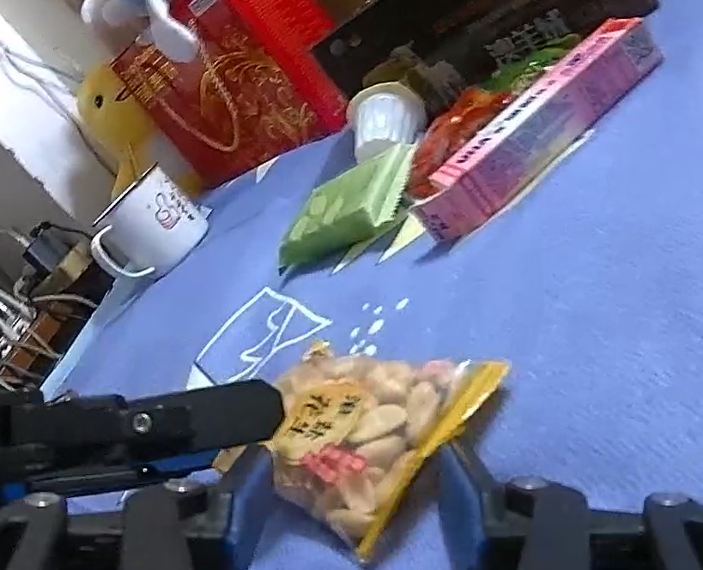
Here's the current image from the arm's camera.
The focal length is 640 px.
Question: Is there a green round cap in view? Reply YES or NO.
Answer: NO.

